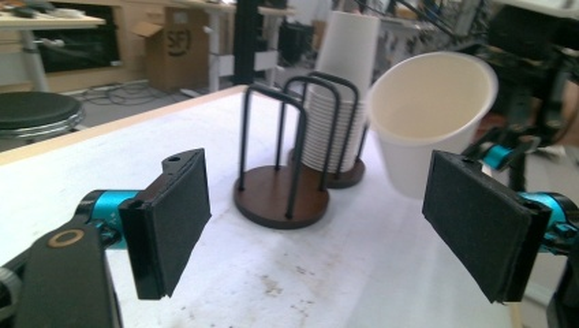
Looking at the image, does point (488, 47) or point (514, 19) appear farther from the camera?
point (488, 47)

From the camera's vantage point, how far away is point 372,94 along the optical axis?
8.00 inches

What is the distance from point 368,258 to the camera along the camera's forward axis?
0.898ft

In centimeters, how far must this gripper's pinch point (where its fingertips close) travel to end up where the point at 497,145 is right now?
15.7

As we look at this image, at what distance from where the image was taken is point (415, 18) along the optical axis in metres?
1.766

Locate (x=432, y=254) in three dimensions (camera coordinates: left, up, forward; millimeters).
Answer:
(-140, -89, 290)

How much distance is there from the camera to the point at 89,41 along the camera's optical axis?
233.6cm

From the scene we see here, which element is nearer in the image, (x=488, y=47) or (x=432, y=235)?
(x=488, y=47)

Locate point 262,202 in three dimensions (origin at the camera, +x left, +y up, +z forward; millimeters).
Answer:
(28, -41, 310)

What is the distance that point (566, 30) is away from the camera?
190mm

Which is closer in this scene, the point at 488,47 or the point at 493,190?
the point at 493,190

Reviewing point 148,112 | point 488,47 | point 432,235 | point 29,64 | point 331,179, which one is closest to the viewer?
point 488,47

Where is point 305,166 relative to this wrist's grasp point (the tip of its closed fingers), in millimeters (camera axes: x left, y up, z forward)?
(-11, 5, 275)

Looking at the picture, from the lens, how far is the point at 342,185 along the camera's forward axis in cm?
37.0

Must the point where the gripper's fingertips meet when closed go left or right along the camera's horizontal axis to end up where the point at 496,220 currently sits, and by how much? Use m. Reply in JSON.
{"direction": "right", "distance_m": 0.038}

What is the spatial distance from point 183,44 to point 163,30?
0.641 ft

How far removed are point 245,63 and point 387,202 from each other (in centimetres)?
128.7

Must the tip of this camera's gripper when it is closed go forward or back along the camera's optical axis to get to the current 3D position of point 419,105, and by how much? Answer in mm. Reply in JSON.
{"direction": "forward", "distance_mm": 95}

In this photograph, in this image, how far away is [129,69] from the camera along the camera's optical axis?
2.635 m

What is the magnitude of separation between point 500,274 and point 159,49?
2791mm

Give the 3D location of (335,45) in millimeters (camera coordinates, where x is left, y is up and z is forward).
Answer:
(-50, 130, 326)

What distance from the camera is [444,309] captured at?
0.236 meters

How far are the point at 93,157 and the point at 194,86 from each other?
8.278 feet

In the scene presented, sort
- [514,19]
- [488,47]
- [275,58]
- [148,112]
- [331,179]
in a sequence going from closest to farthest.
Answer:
[514,19] → [488,47] → [331,179] → [148,112] → [275,58]

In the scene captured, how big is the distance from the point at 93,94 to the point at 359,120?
101.83 inches

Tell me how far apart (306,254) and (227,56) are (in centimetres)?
228.2

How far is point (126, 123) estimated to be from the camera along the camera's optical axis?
45.8 centimetres
